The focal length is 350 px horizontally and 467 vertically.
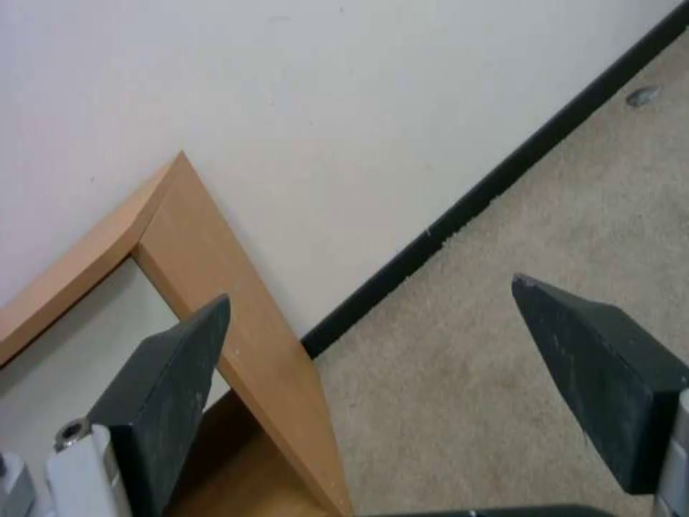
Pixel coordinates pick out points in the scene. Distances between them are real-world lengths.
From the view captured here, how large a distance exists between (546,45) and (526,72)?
0.059 m

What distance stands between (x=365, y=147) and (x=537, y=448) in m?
0.486

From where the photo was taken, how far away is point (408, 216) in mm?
791

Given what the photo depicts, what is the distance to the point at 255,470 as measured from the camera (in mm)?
607

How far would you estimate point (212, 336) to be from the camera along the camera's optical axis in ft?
0.367

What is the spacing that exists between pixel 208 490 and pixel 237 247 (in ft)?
1.107

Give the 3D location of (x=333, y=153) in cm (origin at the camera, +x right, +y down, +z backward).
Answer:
(-2.2, -16.0, -69.2)

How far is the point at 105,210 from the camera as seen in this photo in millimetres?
596

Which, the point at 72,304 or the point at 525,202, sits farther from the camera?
the point at 525,202

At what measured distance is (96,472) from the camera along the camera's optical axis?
0.067m

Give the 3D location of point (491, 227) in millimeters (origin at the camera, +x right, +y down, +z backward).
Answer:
(336, -58, -797)

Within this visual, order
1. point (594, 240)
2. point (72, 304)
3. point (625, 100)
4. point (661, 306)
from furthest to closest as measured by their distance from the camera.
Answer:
1. point (625, 100)
2. point (594, 240)
3. point (661, 306)
4. point (72, 304)

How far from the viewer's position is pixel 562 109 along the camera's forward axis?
83.2cm

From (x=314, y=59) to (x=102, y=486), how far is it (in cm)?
63.9

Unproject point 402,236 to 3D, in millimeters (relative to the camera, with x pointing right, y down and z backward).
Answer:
(133, -42, -803)

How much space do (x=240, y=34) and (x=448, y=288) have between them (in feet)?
1.773

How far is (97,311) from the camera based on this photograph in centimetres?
32.5

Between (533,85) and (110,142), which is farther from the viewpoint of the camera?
(533,85)

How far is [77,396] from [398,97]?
62.0cm

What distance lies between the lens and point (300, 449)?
45.5cm

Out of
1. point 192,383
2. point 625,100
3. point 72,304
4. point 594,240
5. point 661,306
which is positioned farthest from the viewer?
point 625,100

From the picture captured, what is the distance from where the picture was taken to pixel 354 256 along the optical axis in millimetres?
781
